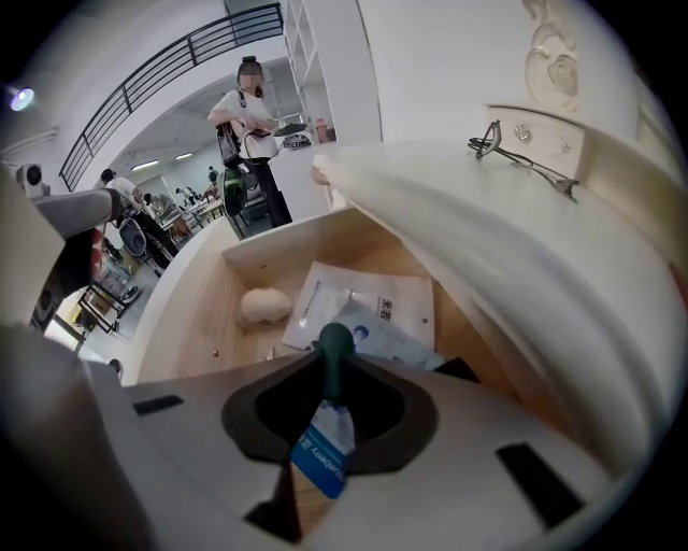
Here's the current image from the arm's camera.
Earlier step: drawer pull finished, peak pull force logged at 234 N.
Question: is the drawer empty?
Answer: No, there are packets and a pale rounded item in it.

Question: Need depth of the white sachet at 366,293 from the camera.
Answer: 7.0 inches.

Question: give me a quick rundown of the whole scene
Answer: The wrist camera looks into an open wooden drawer in a white piece of furniture, with flat packets and a pale rounded item inside. A pair of glasses lies on the white top to the right. Behind it is a large indoor room with a railing up high and a few people around.

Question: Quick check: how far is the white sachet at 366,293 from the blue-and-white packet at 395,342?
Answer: 2.5 inches.

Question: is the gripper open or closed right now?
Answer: Looks closed, or nearly so

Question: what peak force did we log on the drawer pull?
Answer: 234 N

